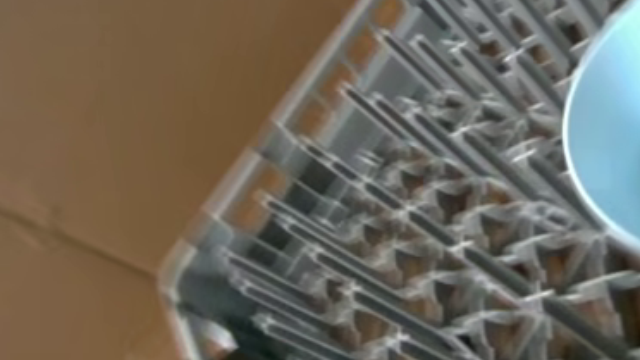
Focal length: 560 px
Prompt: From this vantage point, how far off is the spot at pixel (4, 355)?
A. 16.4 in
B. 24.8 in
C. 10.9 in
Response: B

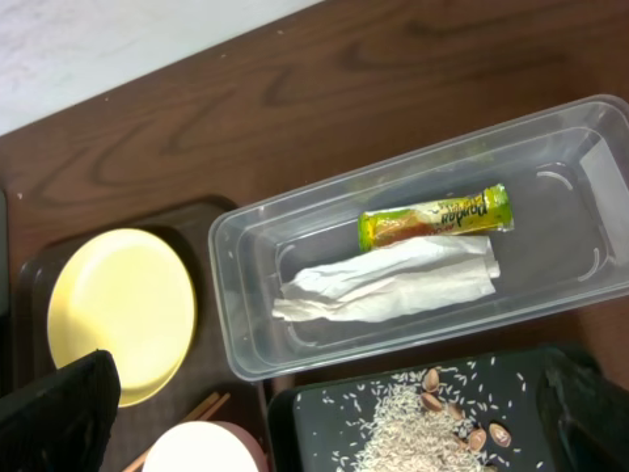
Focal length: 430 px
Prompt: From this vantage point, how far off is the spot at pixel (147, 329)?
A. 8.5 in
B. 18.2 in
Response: B

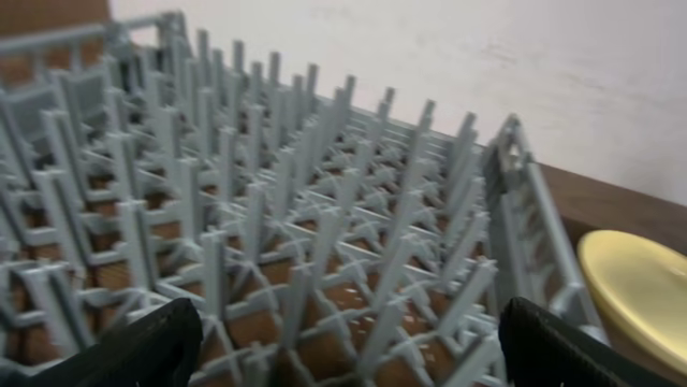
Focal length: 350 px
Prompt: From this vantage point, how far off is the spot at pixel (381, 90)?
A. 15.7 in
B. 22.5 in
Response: B

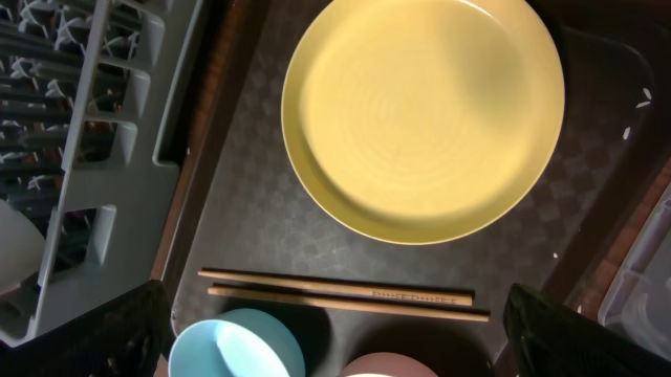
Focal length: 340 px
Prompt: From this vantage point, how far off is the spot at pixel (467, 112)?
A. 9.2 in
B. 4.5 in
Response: A

